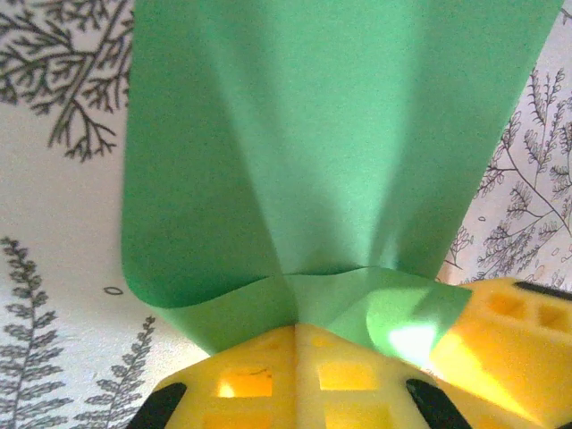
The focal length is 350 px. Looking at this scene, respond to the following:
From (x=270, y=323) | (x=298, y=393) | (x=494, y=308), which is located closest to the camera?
(x=298, y=393)

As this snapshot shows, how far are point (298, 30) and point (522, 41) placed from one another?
0.242 feet

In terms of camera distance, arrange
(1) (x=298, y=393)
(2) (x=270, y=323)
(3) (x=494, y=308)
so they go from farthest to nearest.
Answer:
(3) (x=494, y=308) > (2) (x=270, y=323) > (1) (x=298, y=393)

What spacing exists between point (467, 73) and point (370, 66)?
3.4 cm

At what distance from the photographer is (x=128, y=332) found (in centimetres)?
6.8

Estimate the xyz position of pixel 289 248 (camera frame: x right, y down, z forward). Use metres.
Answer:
(0.000, 0.008, 0.080)

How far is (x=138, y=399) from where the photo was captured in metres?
0.08

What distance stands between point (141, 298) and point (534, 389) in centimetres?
9.5

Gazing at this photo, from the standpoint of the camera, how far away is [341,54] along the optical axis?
0.225 feet

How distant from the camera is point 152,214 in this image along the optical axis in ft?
0.20

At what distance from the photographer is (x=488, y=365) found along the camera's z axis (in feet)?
0.33

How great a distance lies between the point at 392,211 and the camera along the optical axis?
9.5cm

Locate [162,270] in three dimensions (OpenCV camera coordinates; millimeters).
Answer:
(-24, 11, 66)

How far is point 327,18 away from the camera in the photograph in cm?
6.4

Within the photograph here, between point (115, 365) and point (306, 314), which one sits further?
point (306, 314)

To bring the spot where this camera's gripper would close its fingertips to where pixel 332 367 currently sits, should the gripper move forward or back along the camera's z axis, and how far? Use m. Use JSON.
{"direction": "back", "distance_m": 0.022}

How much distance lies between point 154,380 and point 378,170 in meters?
0.07

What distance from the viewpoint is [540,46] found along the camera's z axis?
0.10m

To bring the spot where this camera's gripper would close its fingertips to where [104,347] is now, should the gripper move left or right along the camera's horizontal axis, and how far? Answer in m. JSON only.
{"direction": "left", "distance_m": 0.038}

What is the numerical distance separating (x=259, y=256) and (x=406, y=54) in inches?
2.17

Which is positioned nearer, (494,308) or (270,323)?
(270,323)

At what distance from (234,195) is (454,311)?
78mm

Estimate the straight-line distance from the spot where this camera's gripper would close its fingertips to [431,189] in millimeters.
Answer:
57

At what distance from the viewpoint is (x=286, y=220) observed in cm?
7.7

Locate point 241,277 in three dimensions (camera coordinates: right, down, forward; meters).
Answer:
(-0.010, 0.014, 0.077)

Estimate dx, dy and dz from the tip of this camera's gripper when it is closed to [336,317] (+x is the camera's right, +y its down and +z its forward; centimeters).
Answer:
(1.2, -0.5, 0.7)
